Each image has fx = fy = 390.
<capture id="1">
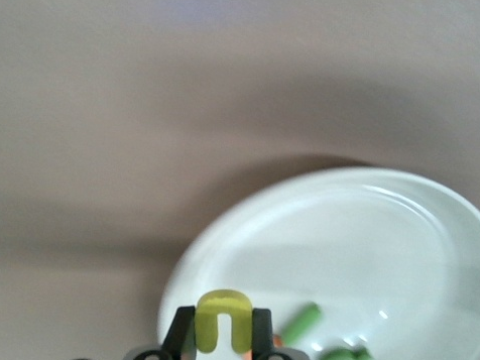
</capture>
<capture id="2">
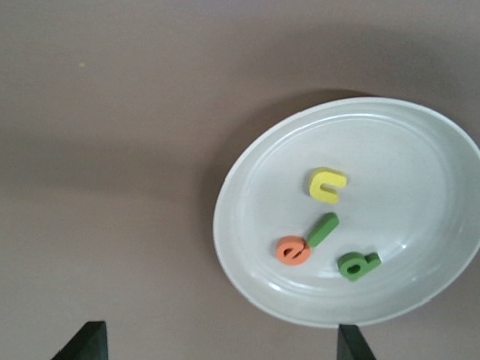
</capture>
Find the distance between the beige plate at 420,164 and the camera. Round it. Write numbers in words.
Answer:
Twenty-seven centimetres.
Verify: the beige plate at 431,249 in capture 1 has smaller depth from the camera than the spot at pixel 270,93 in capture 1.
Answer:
Nope.
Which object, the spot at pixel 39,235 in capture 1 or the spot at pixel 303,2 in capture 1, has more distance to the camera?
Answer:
The spot at pixel 39,235 in capture 1.
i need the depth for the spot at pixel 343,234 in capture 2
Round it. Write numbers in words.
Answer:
Thirty centimetres.
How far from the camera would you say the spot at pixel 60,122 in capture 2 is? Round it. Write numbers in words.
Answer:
Twenty-seven centimetres.
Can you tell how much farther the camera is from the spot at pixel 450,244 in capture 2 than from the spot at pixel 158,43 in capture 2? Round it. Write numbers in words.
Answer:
Five centimetres.
